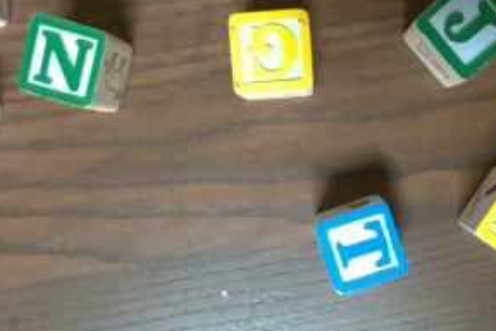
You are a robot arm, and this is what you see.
Query: The blue-faced cube @ [357, 230] — how wide is it in reality?
Result: About 1.2 inches.
Query: Estimate how far the blue-faced cube @ [357, 230] lies from the block @ [465, 30] in the physical scene.
Result: About 3.4 inches.
Query: Teleop here, how wide is the yellow cube @ [269, 33] so I can set the jaws?
Result: I'd estimate 1.2 inches.
